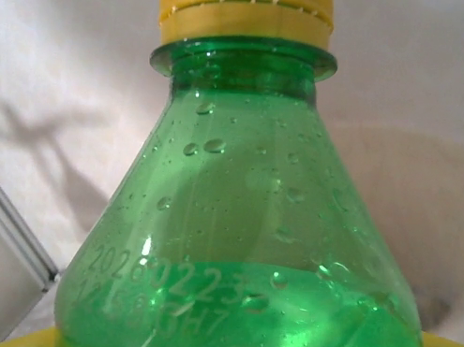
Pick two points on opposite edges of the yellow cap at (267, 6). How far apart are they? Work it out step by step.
Physical span ≈ 3.8 cm
Edge pixels: (160, 6), (332, 6)
Apparent span = 332 - 160 = 172 px
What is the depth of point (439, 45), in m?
0.32
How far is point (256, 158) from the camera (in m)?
0.07
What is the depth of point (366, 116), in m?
0.38
